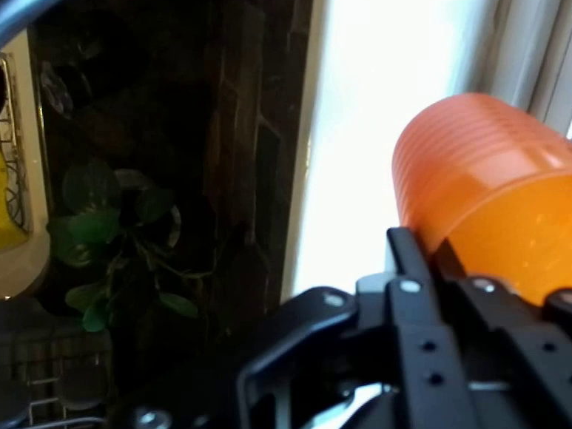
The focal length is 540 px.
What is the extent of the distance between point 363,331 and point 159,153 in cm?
42.8

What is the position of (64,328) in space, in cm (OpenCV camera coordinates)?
(-21.5, 11.2, 54.3)

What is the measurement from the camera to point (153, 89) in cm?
49.0

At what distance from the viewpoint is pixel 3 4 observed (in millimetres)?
177

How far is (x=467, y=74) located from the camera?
0.871 feet

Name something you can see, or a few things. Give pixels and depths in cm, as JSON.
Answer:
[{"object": "orange cup", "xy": [474, 141], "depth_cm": 16.7}]

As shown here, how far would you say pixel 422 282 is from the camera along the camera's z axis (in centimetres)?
13.1

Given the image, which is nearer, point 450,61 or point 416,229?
point 416,229

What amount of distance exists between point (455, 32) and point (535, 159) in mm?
127

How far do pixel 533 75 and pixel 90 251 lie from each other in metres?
0.36

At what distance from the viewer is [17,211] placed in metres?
0.55

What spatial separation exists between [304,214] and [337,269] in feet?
0.14

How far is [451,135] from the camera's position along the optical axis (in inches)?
6.92

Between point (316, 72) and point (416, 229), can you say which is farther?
point (316, 72)

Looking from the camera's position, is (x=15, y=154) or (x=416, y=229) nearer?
(x=416, y=229)

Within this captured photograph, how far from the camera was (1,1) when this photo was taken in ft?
0.58

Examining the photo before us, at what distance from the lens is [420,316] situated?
4.38 inches

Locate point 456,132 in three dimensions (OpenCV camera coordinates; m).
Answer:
(0.056, -0.027, 0.176)
